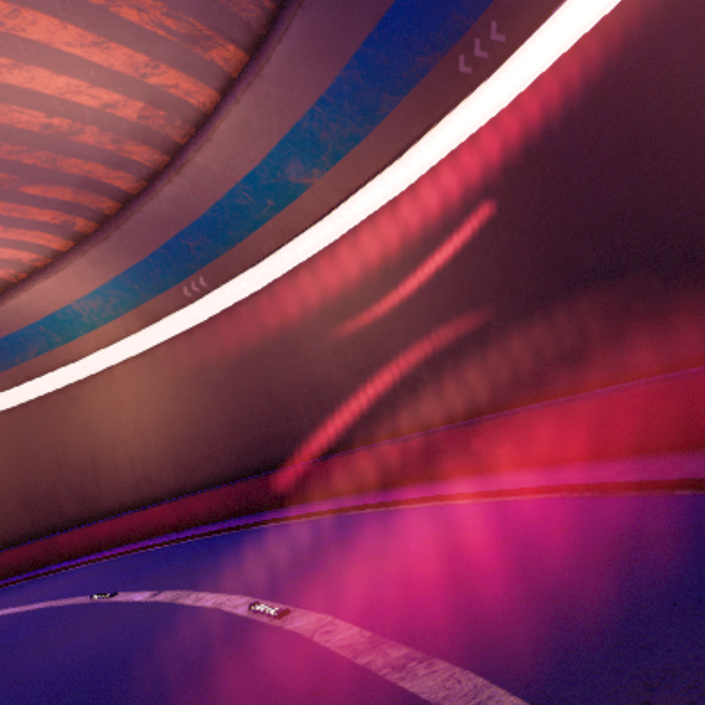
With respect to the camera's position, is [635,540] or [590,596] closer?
[590,596]

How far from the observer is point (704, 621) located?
14.6 feet

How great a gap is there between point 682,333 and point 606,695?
7452 mm

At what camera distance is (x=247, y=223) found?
64.2ft

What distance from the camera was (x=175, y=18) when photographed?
12.9 meters

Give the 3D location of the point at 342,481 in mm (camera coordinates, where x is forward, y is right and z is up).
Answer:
(18331, -233, -3993)

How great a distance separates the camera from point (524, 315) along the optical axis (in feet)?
41.7

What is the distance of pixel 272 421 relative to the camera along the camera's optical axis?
2130 centimetres

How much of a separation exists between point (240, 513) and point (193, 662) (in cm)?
1461

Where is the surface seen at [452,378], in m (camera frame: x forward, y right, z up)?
(15.05, 2.68, -0.67)

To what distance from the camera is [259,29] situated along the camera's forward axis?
13.4 m

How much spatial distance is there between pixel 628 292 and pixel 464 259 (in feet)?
14.5

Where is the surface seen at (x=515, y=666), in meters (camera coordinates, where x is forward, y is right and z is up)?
(4.83, 1.37, -2.61)

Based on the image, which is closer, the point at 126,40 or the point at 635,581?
the point at 635,581

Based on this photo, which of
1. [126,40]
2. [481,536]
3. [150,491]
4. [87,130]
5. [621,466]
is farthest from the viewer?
[150,491]

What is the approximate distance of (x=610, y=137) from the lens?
10.0 meters

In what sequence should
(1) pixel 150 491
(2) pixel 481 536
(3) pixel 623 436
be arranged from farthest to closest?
(1) pixel 150 491 > (3) pixel 623 436 > (2) pixel 481 536

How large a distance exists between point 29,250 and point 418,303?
1554 cm

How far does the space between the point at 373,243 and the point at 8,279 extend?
634 inches

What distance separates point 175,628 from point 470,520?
5177mm

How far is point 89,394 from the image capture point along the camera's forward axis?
27.3 meters

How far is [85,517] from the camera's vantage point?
90.3 feet

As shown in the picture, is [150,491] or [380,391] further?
[150,491]
